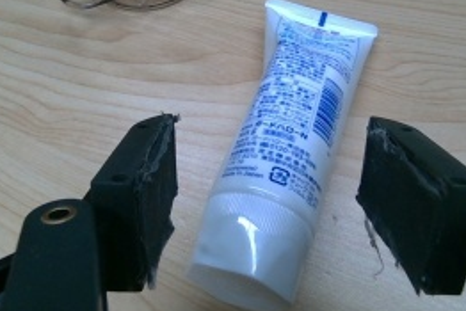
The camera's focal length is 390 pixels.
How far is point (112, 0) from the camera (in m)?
0.24
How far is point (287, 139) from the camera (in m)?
0.14
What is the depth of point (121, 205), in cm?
7.2
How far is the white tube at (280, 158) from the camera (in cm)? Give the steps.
Actual size ≈ 3.6 cm
Endpoints: (233, 144), (328, 172)
Size in the image = √((328 − 233)² + (172 − 144)²) = 99 px
Depth = focal length × actual size / size in the image = 390 × 3.6 / 99 = 14.2 cm
